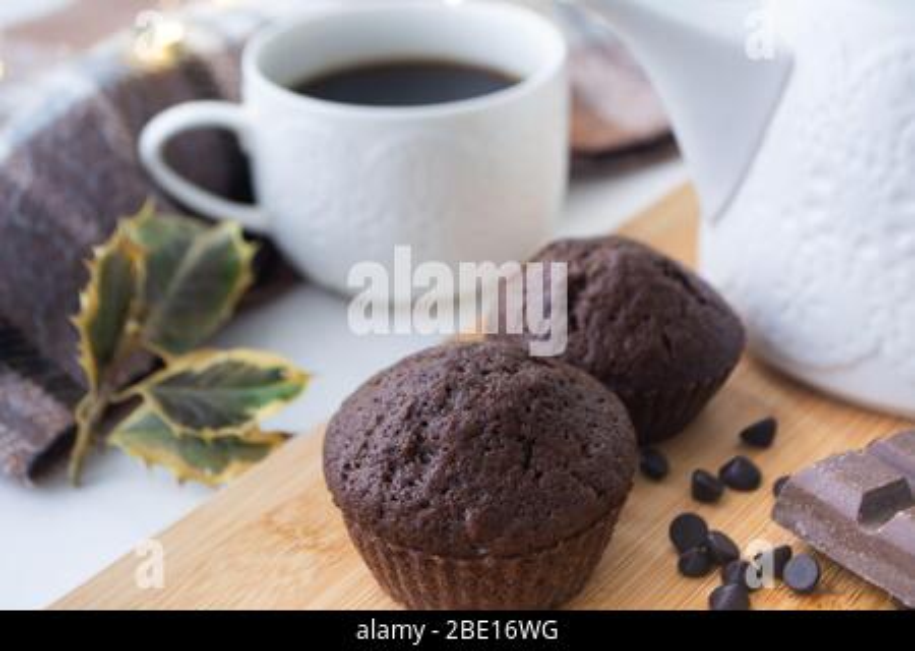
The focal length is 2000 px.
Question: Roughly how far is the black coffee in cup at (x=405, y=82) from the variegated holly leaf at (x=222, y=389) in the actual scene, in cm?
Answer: 11.8 centimeters

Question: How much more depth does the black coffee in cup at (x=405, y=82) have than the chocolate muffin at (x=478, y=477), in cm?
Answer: 14.7 centimeters

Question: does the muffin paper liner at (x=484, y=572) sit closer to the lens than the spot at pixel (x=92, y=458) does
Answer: Yes

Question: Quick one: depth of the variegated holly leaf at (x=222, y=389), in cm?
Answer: 53.1 centimeters

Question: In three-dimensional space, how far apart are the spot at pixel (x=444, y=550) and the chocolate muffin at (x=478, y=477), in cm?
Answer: 1.8 centimeters

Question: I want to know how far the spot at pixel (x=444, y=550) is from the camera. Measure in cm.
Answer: 44.4 centimeters

